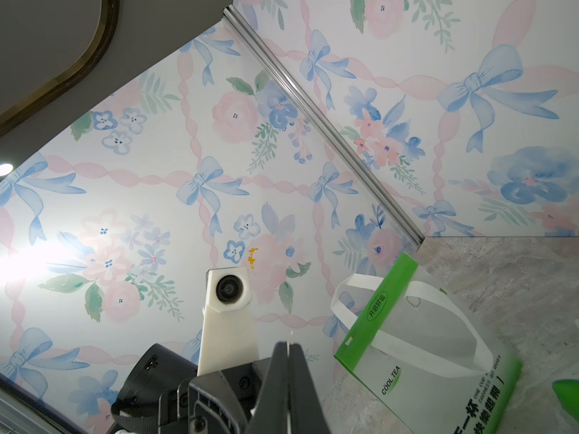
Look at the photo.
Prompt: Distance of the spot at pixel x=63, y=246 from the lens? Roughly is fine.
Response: approx. 0.58m

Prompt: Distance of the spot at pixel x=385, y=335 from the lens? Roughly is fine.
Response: approx. 0.36m

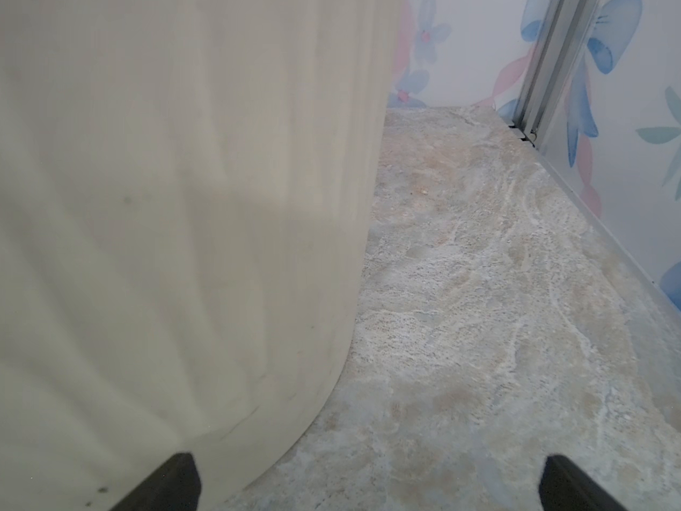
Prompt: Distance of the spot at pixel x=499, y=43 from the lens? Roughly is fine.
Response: approx. 0.41m

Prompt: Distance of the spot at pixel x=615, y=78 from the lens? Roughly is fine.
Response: approx. 0.34m

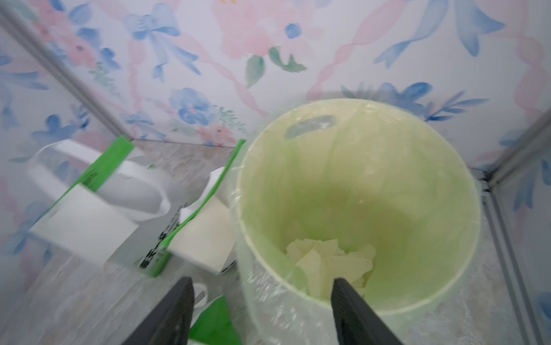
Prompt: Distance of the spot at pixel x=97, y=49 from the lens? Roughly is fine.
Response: approx. 0.52m

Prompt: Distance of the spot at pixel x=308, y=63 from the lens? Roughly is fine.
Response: approx. 0.45m

